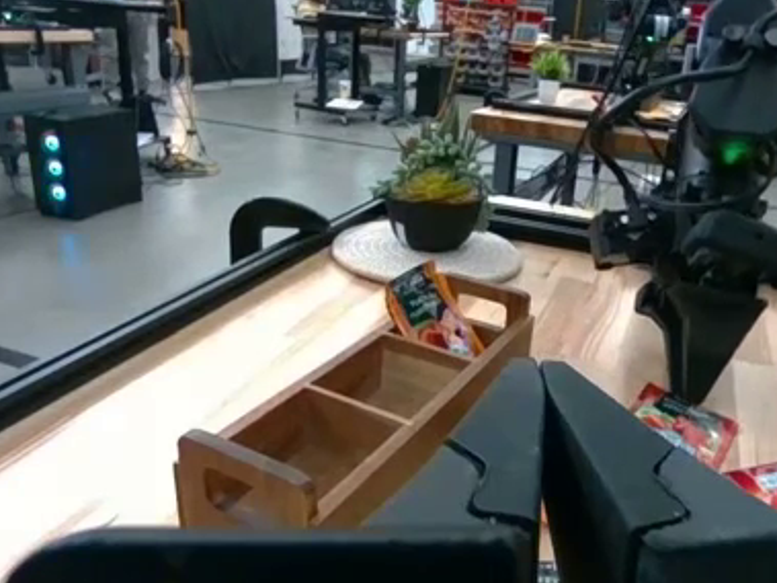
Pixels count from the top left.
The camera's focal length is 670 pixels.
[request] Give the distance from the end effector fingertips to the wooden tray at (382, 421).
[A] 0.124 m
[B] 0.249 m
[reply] [B] 0.249 m
